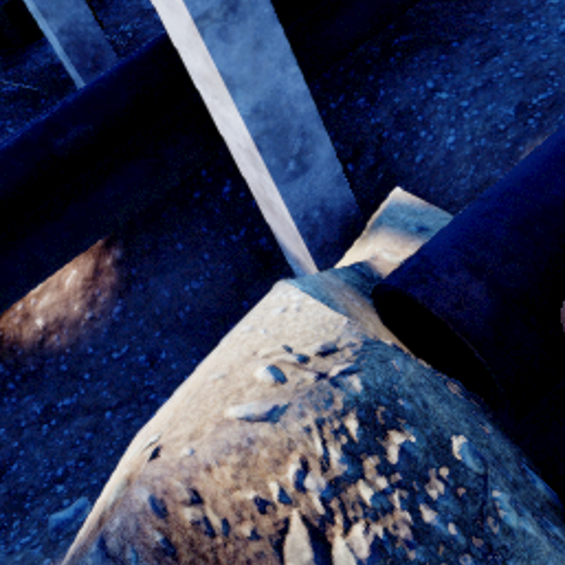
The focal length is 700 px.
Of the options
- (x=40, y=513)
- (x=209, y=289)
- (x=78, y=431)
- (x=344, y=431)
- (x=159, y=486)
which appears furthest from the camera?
(x=209, y=289)

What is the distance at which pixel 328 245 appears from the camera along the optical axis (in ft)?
20.3

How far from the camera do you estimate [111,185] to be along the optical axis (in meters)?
7.03

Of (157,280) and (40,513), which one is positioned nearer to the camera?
(40,513)

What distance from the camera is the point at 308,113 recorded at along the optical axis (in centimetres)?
547

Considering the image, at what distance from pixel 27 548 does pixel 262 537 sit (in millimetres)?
4978

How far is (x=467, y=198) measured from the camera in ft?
23.9

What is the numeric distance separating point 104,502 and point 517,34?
7.44 meters

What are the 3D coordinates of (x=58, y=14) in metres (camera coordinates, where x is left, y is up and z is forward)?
(3.00, 3.58, 8.69)

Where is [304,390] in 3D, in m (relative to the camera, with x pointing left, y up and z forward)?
(-0.06, -0.35, 2.54)

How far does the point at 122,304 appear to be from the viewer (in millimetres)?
8492

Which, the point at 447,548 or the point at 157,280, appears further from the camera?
the point at 157,280

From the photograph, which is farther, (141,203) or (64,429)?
(64,429)

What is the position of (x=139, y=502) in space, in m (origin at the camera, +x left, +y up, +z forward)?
(0.44, -0.64, 2.19)

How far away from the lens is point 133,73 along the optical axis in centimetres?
704

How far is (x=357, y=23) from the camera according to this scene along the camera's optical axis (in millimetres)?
7802

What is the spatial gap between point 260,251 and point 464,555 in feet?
19.5

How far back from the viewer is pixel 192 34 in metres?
4.77

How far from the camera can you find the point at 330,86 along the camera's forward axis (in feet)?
28.1

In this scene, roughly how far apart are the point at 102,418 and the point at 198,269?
1979 mm

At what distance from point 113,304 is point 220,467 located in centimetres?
649

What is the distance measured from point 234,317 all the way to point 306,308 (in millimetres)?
5051

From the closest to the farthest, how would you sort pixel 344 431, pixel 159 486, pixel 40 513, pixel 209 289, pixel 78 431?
1. pixel 159 486
2. pixel 344 431
3. pixel 40 513
4. pixel 78 431
5. pixel 209 289
